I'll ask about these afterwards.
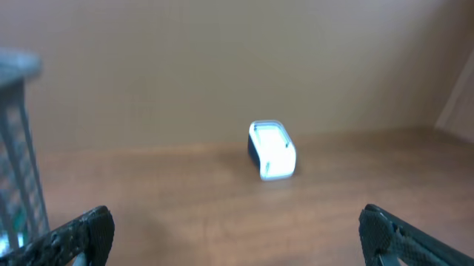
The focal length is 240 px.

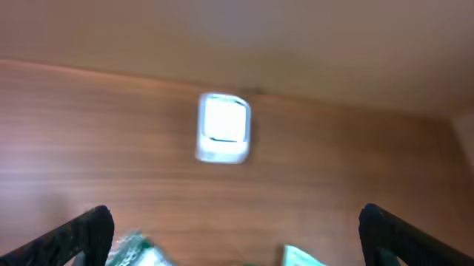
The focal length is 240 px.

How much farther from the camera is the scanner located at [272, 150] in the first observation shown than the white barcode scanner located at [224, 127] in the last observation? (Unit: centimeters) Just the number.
8.0
